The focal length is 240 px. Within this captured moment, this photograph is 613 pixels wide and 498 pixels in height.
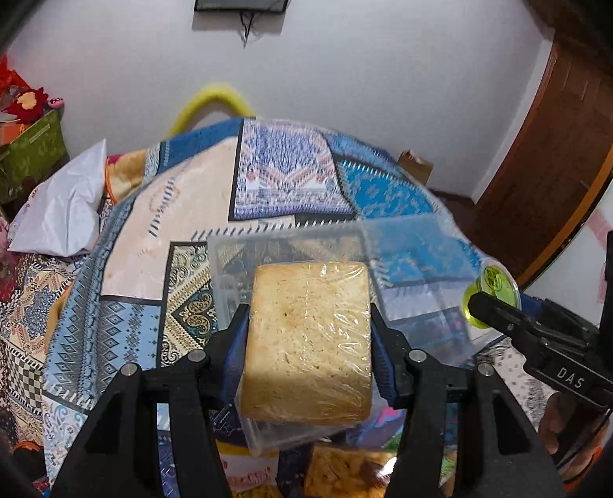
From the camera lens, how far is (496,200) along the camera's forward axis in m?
1.553

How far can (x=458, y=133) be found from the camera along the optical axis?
4.280ft

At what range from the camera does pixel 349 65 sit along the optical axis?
0.931 m

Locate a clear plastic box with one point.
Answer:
[292,248]

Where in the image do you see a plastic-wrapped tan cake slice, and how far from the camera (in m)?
(308, 339), 0.094 m

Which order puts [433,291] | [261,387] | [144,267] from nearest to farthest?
[261,387]
[144,267]
[433,291]

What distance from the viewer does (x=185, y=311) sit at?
22.4cm

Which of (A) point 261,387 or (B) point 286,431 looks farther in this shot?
(B) point 286,431

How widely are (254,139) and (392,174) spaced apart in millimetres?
292

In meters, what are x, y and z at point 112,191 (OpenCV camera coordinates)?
(-0.476, -0.141, 0.441)

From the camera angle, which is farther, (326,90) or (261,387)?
(326,90)

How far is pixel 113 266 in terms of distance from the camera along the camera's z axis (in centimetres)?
22.8

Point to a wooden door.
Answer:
(552, 158)

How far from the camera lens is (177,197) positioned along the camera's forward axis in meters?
0.303

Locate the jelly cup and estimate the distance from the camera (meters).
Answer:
[491, 286], 0.137 meters

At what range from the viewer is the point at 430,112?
3.858 feet

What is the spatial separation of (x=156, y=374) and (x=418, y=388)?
0.087m

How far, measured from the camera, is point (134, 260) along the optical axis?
0.239 m

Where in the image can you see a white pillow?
(63,213)

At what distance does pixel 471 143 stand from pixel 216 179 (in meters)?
1.849

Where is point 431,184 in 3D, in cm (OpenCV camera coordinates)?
(96.3, -49.8, 164.9)

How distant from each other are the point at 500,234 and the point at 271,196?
2.018 meters
